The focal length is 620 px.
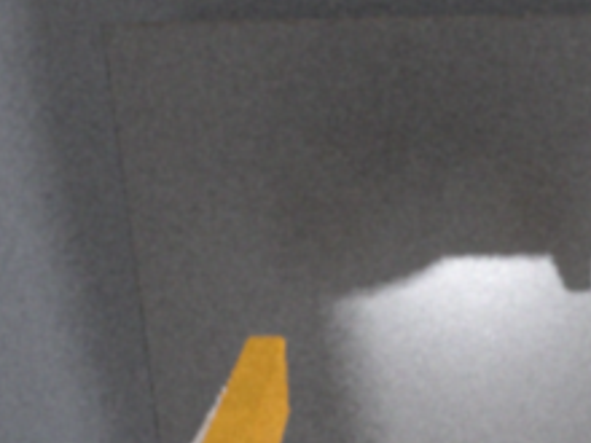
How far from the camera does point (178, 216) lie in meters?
0.129

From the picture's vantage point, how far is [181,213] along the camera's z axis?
128 mm

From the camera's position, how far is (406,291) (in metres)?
0.127

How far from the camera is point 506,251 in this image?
0.398ft

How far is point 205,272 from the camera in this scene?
13.2cm

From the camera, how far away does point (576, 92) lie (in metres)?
0.109

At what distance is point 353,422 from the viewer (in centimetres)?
13.8

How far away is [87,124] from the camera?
0.164 metres

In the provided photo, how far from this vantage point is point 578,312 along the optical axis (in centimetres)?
12.3
